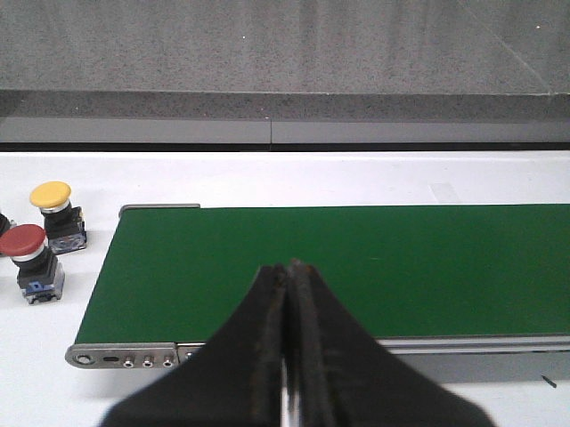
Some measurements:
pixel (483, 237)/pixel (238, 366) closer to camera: Pixel (238, 366).
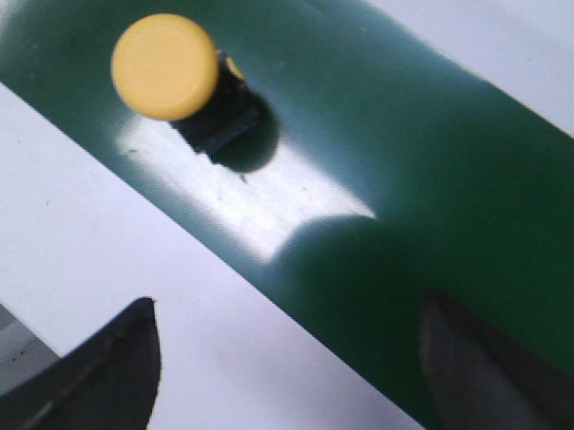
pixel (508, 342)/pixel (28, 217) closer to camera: Pixel (508, 342).
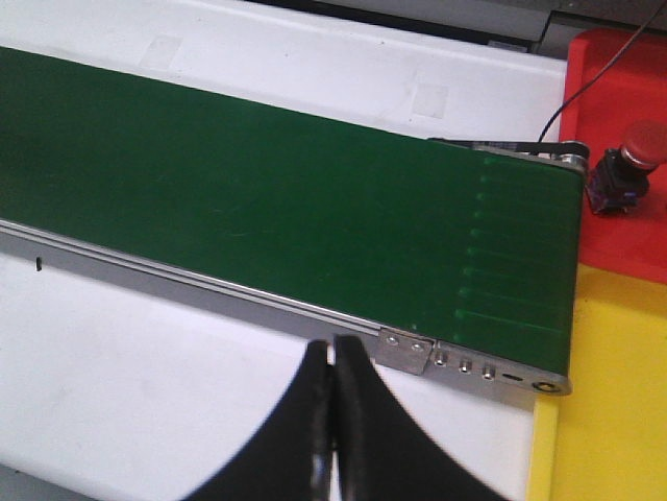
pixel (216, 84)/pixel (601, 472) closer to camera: Pixel (601, 472).
